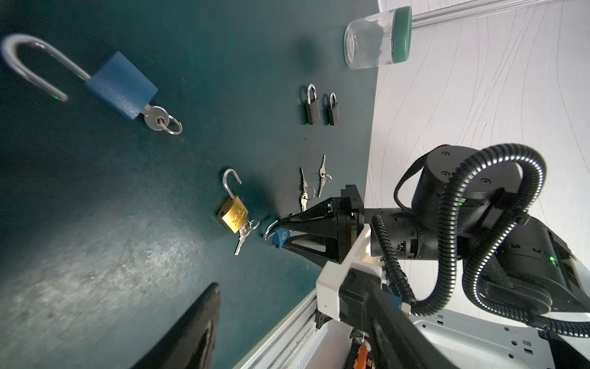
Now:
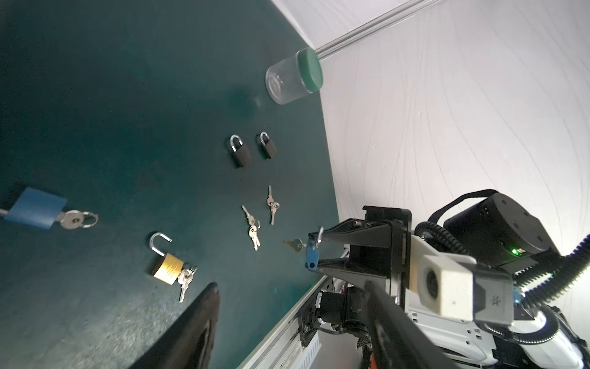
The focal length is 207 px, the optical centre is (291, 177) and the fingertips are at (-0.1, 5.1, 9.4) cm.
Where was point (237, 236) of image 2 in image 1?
[290, 199]
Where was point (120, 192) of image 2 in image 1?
[204, 105]
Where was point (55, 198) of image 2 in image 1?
[146, 82]
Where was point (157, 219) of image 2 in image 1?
[232, 153]
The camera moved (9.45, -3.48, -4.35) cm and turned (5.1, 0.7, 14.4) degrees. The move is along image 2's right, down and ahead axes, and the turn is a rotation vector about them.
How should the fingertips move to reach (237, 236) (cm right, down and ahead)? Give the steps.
Same point in image 1: (290, 199)
Lens distortion: small
Without the rotation = (290, 199) rotated by (-5.1, -0.7, -14.4) degrees = (295, 218)
Shift in x = 295 - 237 = 58 px
Pixels from centre = 295 - 291 = 4 px
Depth = (focal length · move right - pixels from centre · move ahead) / shift = (207 · 9.45 - 4 · (-4.35)) / 58 = (1956.15 - (-17.4)) / 58 = 1973.55 / 58 = 34.0 cm
Right of the camera ≈ -8.9 cm
Down from the camera ≈ 9.1 cm
Offset = (right, down, depth) - fingertips = (-8.9, 9.1, 34.0) - (-0.1, 5.1, 9.4) = (-8.8, 4.0, 24.6) cm
Between the fingers? no
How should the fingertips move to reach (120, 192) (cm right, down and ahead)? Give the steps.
Same point in image 1: (204, 105)
Lens distortion: small
Without the rotation = (204, 105) rotated by (-5.1, -0.7, -14.4) degrees = (190, 148)
Shift in x = 190 - 120 = 70 px
Pixels from centre = 190 - 291 = -101 px
Depth = (focal length · move right - pixels from centre · move ahead) / shift = (207 · 9.45 - (-101) · (-4.35)) / 70 = (1956.15 - 439.35) / 70 = 1516.8 / 70 = 21.7 cm
Right of the camera = (x - centre x) · depth / focal length = (120 - 291) · 21.7 / 207 = -17.9 cm
Down from the camera = (y - centre y) · depth / focal length = (192 - 177) · 21.7 / 207 = 1.6 cm
Offset = (right, down, depth) - fingertips = (-17.9, 1.6, 21.7) - (-0.1, 5.1, 9.4) = (-17.8, -3.5, 12.3) cm
Between the fingers? no
